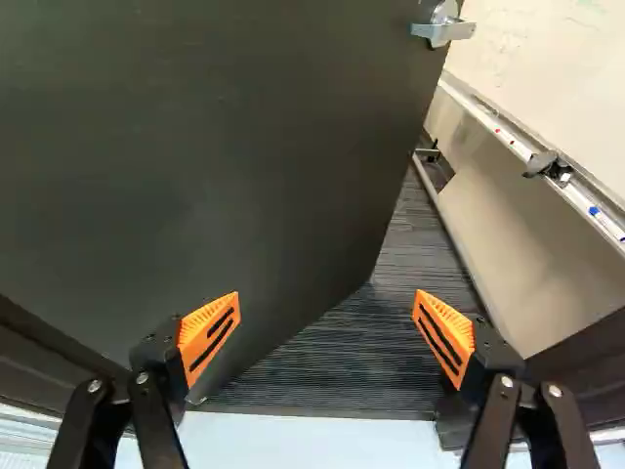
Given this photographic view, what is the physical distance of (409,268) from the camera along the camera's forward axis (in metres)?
1.31

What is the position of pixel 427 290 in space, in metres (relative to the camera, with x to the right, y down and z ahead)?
(0.559, 0.242, 1.215)

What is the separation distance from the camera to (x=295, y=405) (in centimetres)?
85.1

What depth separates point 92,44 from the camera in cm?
21.7

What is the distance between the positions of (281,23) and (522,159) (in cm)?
91.1

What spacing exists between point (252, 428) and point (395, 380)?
0.56 m

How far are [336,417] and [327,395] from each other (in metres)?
0.08

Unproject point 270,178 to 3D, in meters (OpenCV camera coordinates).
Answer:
(-0.097, -0.127, 0.445)

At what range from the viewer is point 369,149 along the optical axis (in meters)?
0.58

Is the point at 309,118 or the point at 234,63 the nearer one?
the point at 234,63

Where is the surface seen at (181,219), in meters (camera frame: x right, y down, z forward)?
(-0.230, -0.042, 0.383)

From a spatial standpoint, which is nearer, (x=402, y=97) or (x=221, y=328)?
(x=221, y=328)

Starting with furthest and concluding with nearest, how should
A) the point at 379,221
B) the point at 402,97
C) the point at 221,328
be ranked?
1. the point at 379,221
2. the point at 402,97
3. the point at 221,328

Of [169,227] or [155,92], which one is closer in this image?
[155,92]

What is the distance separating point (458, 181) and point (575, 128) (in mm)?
872

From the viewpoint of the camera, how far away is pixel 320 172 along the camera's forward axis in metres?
0.52

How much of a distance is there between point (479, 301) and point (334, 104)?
1.22 meters

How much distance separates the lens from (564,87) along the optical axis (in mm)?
705

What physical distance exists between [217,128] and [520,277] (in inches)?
49.04

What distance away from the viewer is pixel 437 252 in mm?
1394

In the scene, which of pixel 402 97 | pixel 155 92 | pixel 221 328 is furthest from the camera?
pixel 402 97

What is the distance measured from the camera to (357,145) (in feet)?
1.77

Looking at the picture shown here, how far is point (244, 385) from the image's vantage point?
88.5 cm
